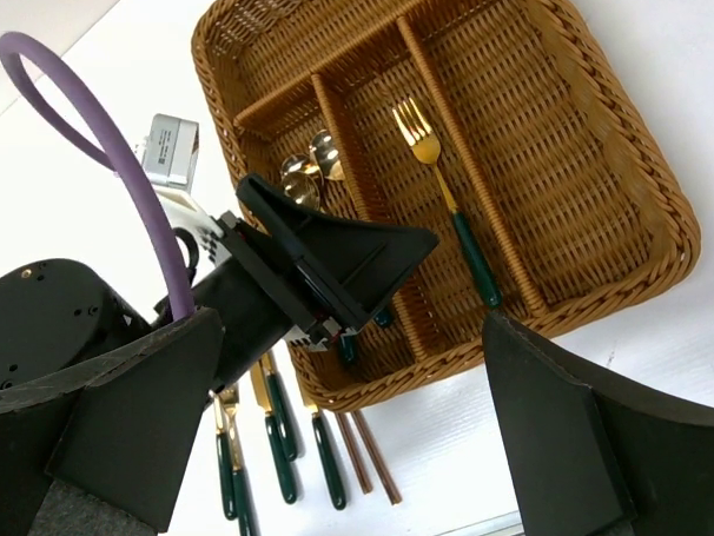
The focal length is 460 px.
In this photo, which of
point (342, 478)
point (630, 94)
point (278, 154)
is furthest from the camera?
point (278, 154)

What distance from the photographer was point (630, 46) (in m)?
0.341

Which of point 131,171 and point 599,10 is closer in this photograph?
point 131,171

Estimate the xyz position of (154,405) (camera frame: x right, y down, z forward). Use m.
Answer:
(-0.047, 0.032, 0.108)

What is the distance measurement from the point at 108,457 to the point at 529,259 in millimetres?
321

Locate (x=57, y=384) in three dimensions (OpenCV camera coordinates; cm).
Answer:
(-5.6, 2.2, 8.7)

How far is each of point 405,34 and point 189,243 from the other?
9.16 inches

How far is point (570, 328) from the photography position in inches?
11.33

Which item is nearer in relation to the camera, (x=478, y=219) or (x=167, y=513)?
(x=167, y=513)

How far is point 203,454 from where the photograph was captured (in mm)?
481

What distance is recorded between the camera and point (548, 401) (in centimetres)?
9.5

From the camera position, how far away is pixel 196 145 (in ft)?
0.858

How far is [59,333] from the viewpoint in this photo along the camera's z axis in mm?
169

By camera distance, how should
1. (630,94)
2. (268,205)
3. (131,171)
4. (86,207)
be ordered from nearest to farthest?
1. (131,171)
2. (268,205)
3. (630,94)
4. (86,207)

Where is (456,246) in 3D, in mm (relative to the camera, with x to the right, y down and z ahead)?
(81, -17, 376)

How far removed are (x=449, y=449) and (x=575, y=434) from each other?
0.320m

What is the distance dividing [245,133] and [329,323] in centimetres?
25.0

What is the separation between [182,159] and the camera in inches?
9.93

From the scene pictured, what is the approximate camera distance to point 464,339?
1.211ft

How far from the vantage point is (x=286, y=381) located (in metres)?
0.445

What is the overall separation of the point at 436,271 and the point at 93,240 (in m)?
0.437

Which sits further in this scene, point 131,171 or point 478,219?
point 478,219

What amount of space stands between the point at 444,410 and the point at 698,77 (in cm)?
31.3
